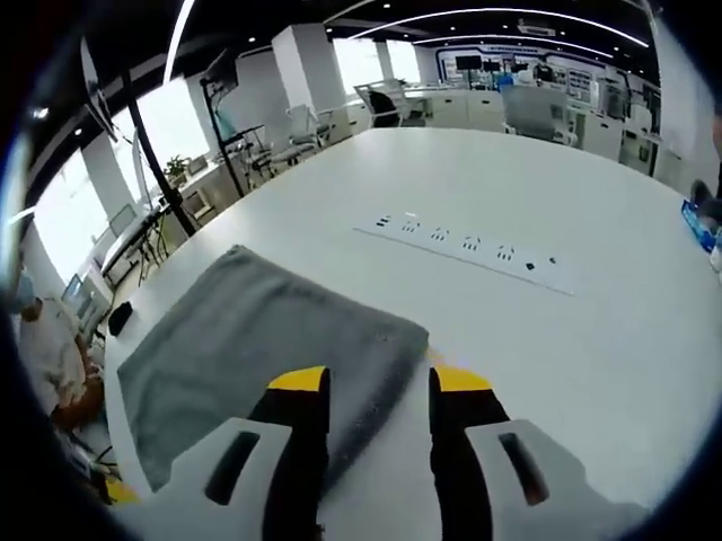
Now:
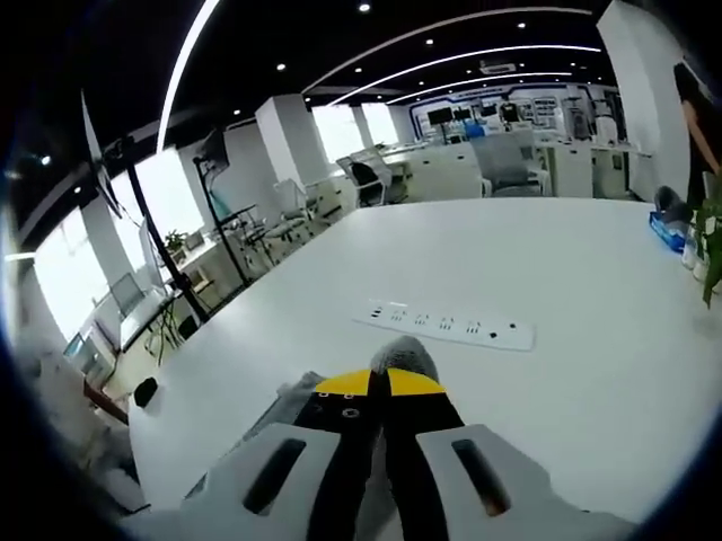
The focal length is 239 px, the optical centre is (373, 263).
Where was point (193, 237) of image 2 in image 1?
[196, 162]
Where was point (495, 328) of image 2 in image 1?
[532, 259]
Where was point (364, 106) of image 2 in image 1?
[389, 42]
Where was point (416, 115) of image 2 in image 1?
[443, 59]
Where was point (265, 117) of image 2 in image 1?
[282, 45]
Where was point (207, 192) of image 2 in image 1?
[212, 113]
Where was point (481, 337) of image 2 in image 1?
[514, 266]
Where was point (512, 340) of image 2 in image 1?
[552, 278]
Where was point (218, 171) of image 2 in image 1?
[225, 92]
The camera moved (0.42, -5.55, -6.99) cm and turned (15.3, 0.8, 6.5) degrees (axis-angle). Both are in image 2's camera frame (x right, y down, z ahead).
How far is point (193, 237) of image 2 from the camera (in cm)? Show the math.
In image 1: (196, 162)
Lens distortion: too large to triangulate
Depth by eye ≈ 230.9 cm
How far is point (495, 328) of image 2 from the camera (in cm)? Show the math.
In image 1: (532, 259)
Lens distortion: too large to triangulate
Depth by eye ≈ 29.5 cm
